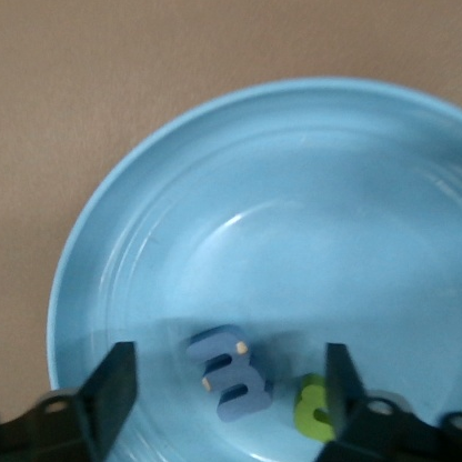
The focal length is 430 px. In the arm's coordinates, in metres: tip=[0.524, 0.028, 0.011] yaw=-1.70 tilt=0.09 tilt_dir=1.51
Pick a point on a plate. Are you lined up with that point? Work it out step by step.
Plate: at (342, 221)
Where the gripper would land: (232, 369)
Gap right in the image ≈ 0.043 m
Gap up in the image ≈ 0.058 m
Image right, in the arm's axes = (cos(yaw), sin(yaw)) = (cos(-1.70), sin(-1.70)) = (-0.129, -0.992)
Image up, in the arm's axes = (-sin(yaw), cos(yaw)) = (0.992, -0.129)
Move = gap right × image right + gap up × image up = 0.043 × (-0.129, -0.992) + 0.058 × (0.992, -0.129) = (0.052, -0.050) m
New position = tip + move = (0.524, 0.028) + (0.052, -0.050) = (0.576, -0.022) m
Length of the move = √(0.052² + (-0.050)²) = 0.072 m
Lined up (within 0.02 m)? 0.072 ≥ 0.02, so no
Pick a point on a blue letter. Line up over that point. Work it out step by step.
Blue letter: at (228, 371)
Where the gripper would land: (232, 369)
Gap right in the image ≈ -0.002 m
Gap up in the image ≈ 0.000 m
Image right, in the arm's axes = (cos(yaw), sin(yaw)) = (cos(-1.70), sin(-1.70)) = (-0.129, -0.992)
Image up, in the arm's axes = (-sin(yaw), cos(yaw)) = (0.992, -0.129)
Move = gap right × image right + gap up × image up = -0.002 × (-0.129, -0.992) + 0.000 × (0.992, -0.129) = (0.000, 0.002) m
New position = tip + move = (0.524, 0.028) + (0.000, 0.002) = (0.524, 0.030) m
Length of the move = √(0.000² + 0.002²) = 0.002 m
Lined up before moving (within 0.02 m)? 0.002 < 0.02, so yes
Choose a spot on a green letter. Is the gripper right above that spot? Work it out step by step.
Green letter: at (311, 410)
Where the gripper would land: (232, 369)
Gap right in the image ≈ 0.030 m
Gap up in the image ≈ -0.016 m
Image right, in the arm's axes = (cos(yaw), sin(yaw)) = (cos(-1.70), sin(-1.70)) = (-0.129, -0.992)
Image up, in the arm's axes = (-sin(yaw), cos(yaw)) = (0.992, -0.129)
Move = gap right × image right + gap up × image up = 0.030 × (-0.129, -0.992) + (-0.016) × (0.992, -0.129) = (-0.020, -0.028) m
New position = tip + move = (0.524, 0.028) + (-0.020, -0.028) = (0.504, 0.000) m
Length of the move = √((-0.020)² + (-0.028)²) = 0.034 m
Lined up (within 0.02 m)? 0.034 ≥ 0.02, so no
